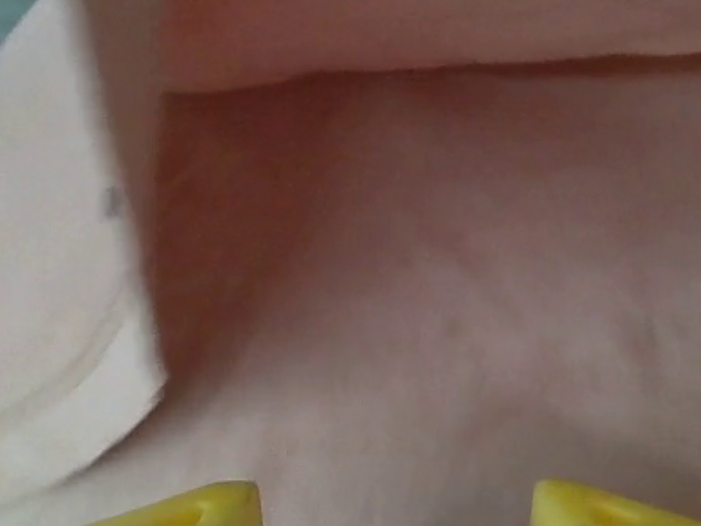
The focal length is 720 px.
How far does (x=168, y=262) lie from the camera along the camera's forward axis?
0.207 metres

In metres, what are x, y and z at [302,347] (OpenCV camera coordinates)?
(-0.012, 0.021, 0.180)

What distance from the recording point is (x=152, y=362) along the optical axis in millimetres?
186

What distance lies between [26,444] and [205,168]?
91 mm

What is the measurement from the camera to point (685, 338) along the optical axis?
14.9cm

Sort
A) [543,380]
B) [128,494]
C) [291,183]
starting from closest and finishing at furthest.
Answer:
[543,380] → [128,494] → [291,183]

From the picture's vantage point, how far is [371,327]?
0.576 ft

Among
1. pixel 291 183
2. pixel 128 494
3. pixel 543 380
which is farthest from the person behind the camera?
pixel 291 183

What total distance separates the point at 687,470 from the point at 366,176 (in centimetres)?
10.9

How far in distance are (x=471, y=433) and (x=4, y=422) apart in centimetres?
12.3

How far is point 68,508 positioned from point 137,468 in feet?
0.066

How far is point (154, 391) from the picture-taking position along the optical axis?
0.181 m

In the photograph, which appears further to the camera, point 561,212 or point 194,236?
point 194,236

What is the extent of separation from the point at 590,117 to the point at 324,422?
0.339 ft

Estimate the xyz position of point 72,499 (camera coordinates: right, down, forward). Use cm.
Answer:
(-6.9, 5.8, 18.1)

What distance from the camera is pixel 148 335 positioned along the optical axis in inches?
7.41

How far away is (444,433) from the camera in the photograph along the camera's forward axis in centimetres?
15.7

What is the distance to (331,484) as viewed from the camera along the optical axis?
160mm

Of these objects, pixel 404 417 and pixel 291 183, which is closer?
pixel 404 417

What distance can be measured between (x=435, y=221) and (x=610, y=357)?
5.6 centimetres

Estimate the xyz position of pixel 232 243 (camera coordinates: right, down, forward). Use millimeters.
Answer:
(-33, -5, 203)

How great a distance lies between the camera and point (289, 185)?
0.206 metres

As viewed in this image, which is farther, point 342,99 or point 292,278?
point 342,99
